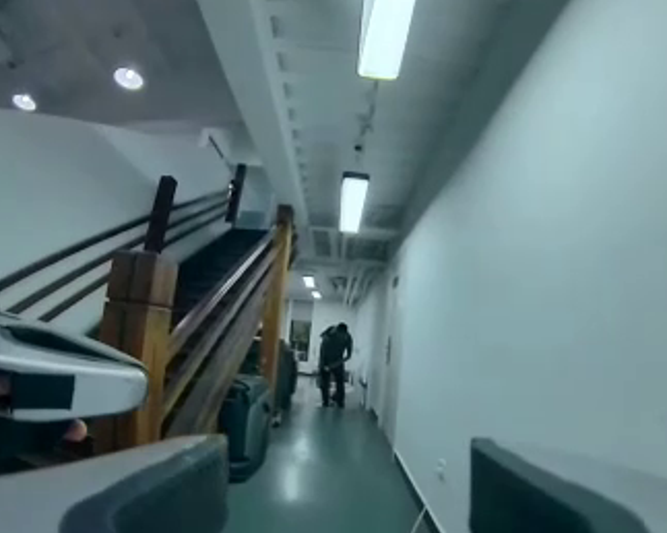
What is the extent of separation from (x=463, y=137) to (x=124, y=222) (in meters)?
2.797

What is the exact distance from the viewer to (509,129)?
3.769ft

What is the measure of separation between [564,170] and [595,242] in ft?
0.887

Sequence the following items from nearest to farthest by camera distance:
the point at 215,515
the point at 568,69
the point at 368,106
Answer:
1. the point at 215,515
2. the point at 568,69
3. the point at 368,106

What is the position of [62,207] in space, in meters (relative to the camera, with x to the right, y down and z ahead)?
(-1.922, -0.440, 1.838)

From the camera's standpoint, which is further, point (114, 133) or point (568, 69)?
point (114, 133)

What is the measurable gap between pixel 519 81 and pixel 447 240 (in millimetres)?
1017

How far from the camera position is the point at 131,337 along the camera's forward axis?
0.801 metres

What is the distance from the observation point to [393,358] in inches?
126.01

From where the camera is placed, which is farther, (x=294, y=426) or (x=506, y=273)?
(x=294, y=426)

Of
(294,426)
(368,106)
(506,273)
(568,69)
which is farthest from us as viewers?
(294,426)

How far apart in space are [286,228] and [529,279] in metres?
2.363

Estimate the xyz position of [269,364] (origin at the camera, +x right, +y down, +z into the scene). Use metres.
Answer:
(-0.577, 0.872, 2.684)

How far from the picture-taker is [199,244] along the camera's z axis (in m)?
3.859

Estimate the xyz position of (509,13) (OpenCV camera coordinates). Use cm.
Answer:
(77.7, -116.9, 109.1)

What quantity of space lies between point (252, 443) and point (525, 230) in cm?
215.2

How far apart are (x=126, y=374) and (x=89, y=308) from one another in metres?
2.689

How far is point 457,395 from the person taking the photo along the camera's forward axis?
143.7 centimetres

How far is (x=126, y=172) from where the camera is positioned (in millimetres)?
2500

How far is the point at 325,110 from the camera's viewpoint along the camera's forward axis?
1991 millimetres

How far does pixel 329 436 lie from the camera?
9.956 feet

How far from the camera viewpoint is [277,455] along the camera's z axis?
239.9cm
